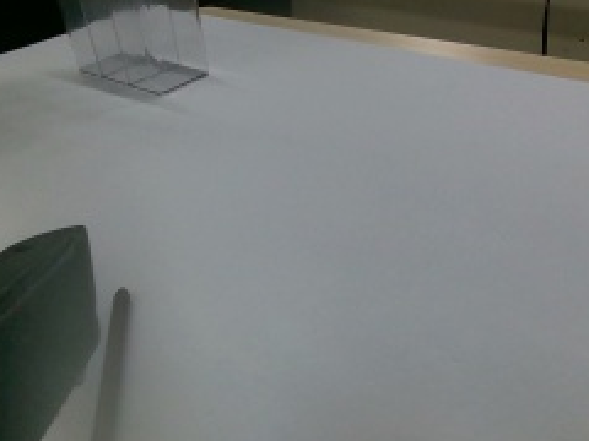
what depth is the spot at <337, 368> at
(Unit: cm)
~20.7cm
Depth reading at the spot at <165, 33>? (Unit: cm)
~43.2cm
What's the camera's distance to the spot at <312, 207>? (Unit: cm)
~29.8cm
